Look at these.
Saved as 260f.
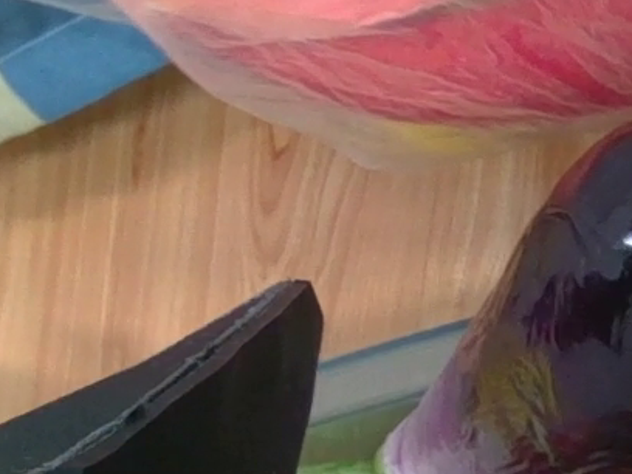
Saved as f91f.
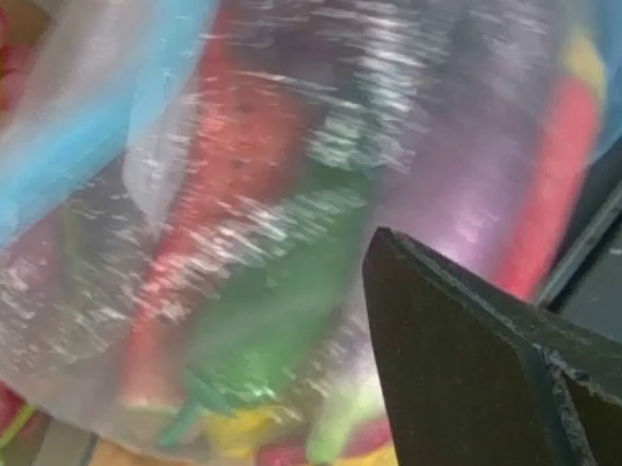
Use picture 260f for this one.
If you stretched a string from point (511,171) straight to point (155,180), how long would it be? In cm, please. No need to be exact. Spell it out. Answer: fifteen centimetres
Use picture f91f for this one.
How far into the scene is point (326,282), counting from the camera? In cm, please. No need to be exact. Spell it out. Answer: twenty-five centimetres
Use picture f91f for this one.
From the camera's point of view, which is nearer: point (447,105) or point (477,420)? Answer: point (477,420)
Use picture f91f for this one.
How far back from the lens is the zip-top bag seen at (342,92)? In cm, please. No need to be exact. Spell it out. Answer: twenty-four centimetres
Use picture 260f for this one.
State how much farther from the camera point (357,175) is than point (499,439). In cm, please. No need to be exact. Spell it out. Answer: nineteen centimetres
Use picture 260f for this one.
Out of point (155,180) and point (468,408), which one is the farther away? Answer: point (155,180)
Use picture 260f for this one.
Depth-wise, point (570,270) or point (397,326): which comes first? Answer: point (570,270)
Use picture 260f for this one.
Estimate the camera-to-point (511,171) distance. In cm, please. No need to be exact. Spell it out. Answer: thirty-one centimetres
